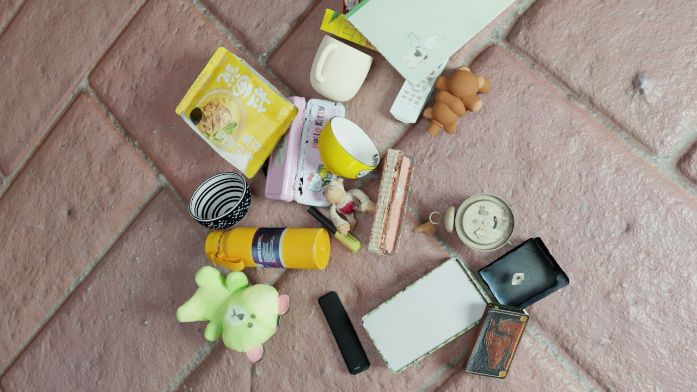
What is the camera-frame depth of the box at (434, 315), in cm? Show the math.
Edges: (376, 348), (477, 281)
Real span across the line of sight ≈ 20.6 cm
Span in the image = √((477 - 376)² + (348 - 281)²) = 121 px
Focal length ≈ 500 px
Depth = focal length · real span / span in the image = 500 · 20.6 / 121 = 85.1 cm
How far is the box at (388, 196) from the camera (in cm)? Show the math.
Edges: (402, 151), (381, 254)
Real span across the line of sight ≈ 18.4 cm
Span in the image = √((402 - 381)² + (254 - 151)²) = 105 px
Depth = focal length · real span / span in the image = 500 · 18.4 / 105 = 87.6 cm
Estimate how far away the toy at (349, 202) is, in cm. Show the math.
Edges: (323, 186), (355, 225)
Real span across the line of sight ≈ 9.0 cm
Span in the image = √((355 - 323)² + (225 - 186)²) = 50 px
Depth = focal length · real span / span in the image = 500 · 9.0 / 50 = 90.0 cm
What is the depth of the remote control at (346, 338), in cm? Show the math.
Edges: (326, 293), (360, 371)
Real span across the line of sight ≈ 15.5 cm
Span in the image = √((360 - 326)² + (371 - 293)²) = 85 px
Depth = focal length · real span / span in the image = 500 · 15.5 / 85 = 91.2 cm
